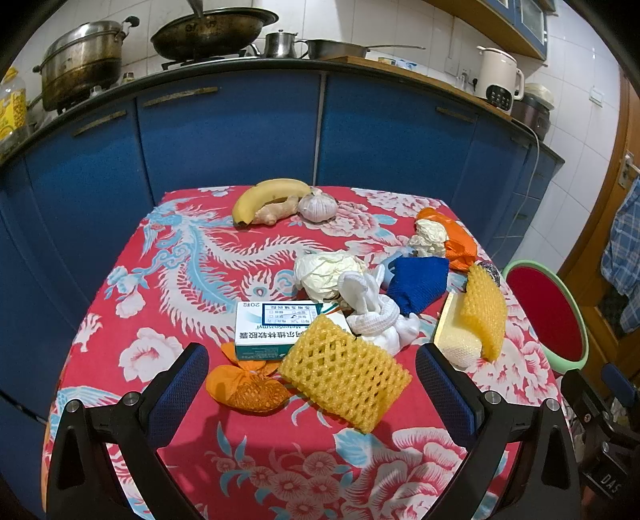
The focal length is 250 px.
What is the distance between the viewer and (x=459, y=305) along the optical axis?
0.734 feet

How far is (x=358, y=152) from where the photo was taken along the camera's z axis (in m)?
0.52

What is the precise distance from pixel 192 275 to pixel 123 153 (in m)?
0.37

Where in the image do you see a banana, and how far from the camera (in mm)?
(268, 195), 358 mm

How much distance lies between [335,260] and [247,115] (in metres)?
0.39

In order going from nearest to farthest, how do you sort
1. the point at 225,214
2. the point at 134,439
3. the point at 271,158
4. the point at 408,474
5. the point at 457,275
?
the point at 134,439
the point at 408,474
the point at 457,275
the point at 225,214
the point at 271,158

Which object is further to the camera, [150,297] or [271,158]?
[271,158]

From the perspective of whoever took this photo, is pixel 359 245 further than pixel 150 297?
Yes

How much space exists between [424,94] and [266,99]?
370 millimetres

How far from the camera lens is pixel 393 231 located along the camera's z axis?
1.145 feet

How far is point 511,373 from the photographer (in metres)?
0.18

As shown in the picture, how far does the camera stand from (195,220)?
13.37 inches

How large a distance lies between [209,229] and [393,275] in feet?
0.82

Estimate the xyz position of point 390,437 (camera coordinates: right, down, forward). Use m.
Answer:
(0.057, 0.123, 0.149)

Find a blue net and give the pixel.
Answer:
(418, 279)

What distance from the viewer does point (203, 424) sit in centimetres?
14.5

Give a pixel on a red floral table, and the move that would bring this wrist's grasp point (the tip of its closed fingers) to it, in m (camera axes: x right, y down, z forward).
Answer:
(168, 279), offset (-0.167, -0.028, 0.117)

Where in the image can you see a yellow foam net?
(346, 378)

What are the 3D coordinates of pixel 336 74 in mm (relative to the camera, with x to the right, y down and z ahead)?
(45, -403, 380)

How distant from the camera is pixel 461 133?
0.52 m

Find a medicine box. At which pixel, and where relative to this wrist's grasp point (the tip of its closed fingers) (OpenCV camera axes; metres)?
(276,330), offset (-0.028, 0.008, 0.050)

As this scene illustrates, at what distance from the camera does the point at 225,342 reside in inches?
7.92
